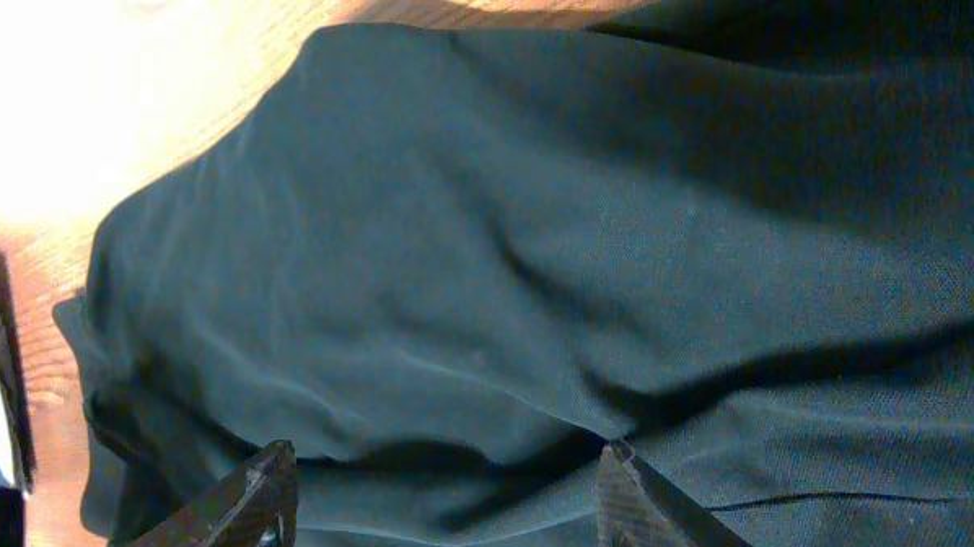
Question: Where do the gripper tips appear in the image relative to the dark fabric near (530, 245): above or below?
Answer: The gripper tips appear below the dark fabric near (530, 245) in the image.

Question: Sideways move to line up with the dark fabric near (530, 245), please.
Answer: Best guess: 2.9 centimetres right.

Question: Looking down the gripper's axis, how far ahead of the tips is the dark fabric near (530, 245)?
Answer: 11.2 centimetres in the pointing direction.

